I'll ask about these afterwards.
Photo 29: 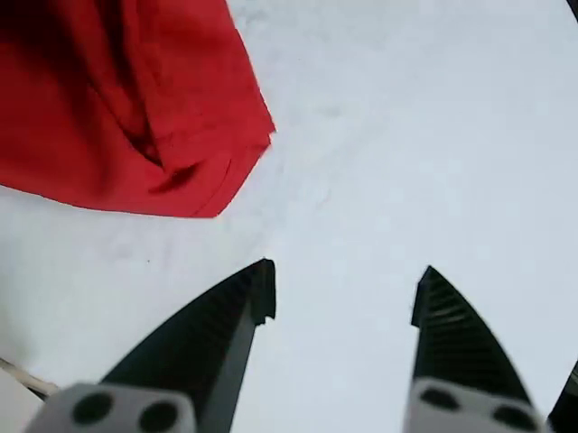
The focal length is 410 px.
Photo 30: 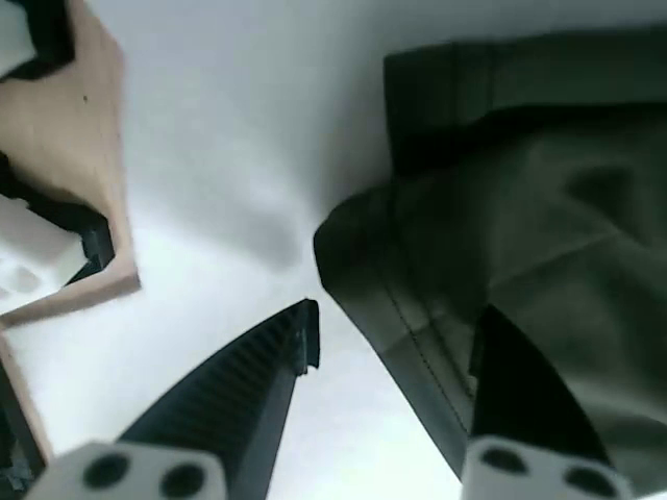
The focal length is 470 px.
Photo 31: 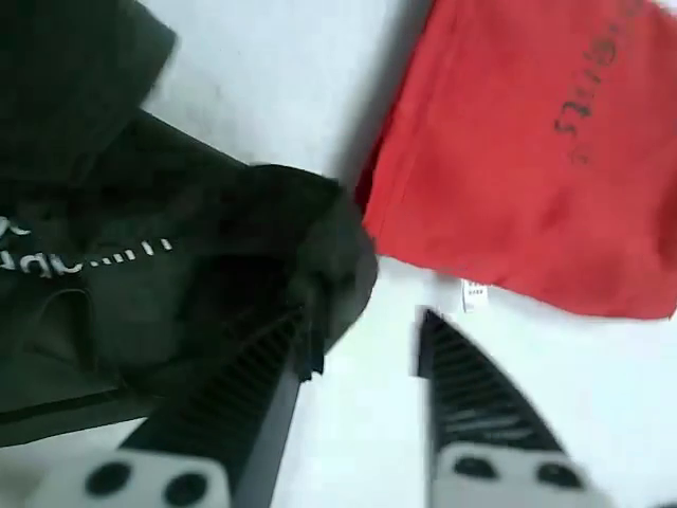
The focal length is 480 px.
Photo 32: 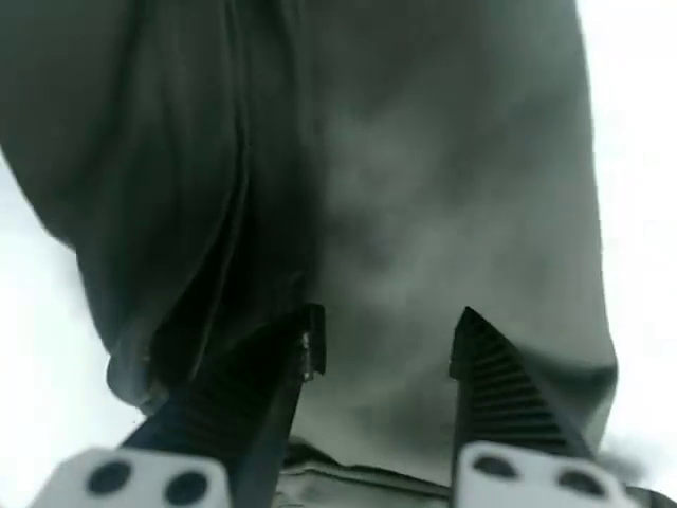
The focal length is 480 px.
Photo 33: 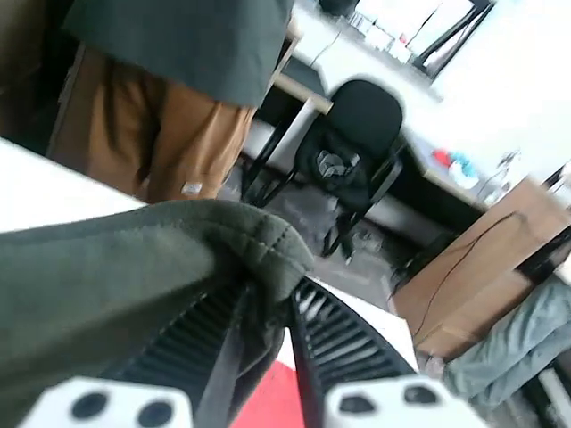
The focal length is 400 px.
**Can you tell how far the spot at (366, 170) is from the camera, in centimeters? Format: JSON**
{"answer_cm": 211.5}

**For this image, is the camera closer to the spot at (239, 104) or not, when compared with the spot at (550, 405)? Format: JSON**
{"answer": true}

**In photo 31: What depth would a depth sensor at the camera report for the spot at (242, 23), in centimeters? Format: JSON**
{"answer_cm": 21.4}

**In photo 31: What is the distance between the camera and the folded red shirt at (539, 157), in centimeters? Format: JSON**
{"answer_cm": 22.0}

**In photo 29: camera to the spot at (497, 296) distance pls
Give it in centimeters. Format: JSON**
{"answer_cm": 39.2}

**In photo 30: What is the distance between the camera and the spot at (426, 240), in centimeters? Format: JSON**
{"answer_cm": 12.8}

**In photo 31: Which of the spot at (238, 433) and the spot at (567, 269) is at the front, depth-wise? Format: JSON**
{"answer": "spot at (238, 433)"}

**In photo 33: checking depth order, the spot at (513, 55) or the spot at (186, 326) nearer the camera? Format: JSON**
{"answer": "spot at (186, 326)"}

